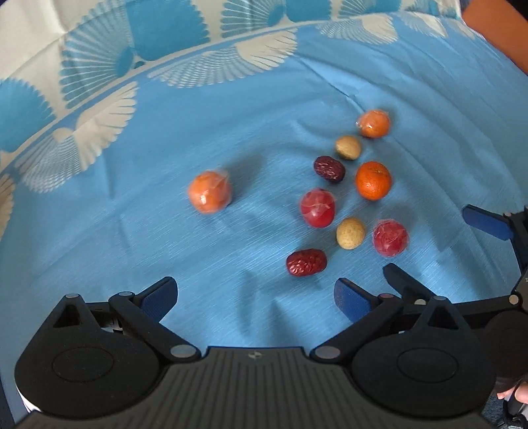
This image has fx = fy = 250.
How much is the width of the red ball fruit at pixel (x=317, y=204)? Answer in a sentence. From the image, the width of the red ball fruit at pixel (x=317, y=204) is estimated at 29 millimeters.
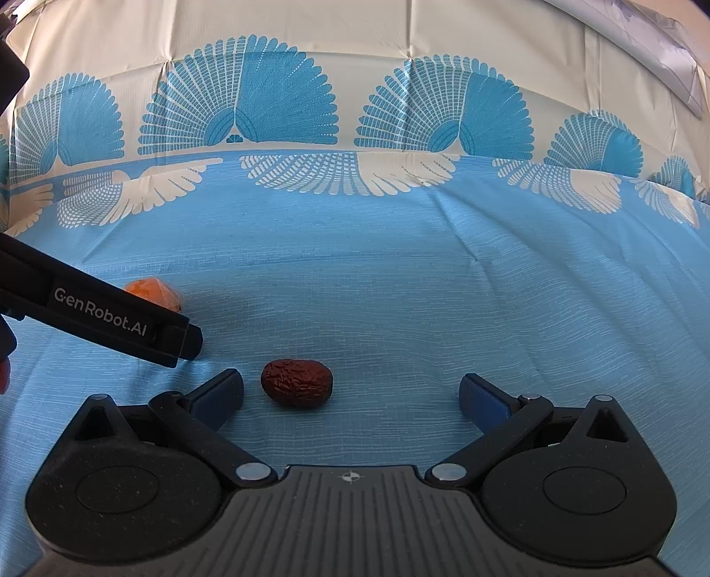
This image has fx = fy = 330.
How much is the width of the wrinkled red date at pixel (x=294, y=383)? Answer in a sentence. From the image, the width of the wrinkled red date at pixel (x=294, y=383) is estimated at 20 millimeters.
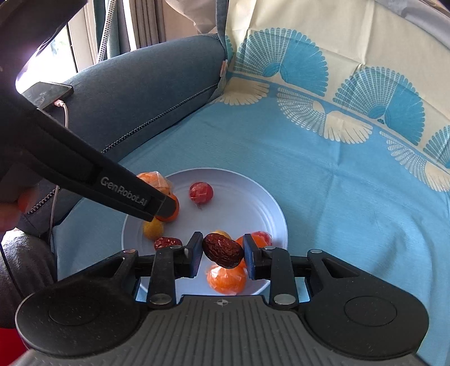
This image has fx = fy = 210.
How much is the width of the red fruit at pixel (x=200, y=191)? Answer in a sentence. From the image, the width of the red fruit at pixel (x=200, y=191) is estimated at 31 millimeters.
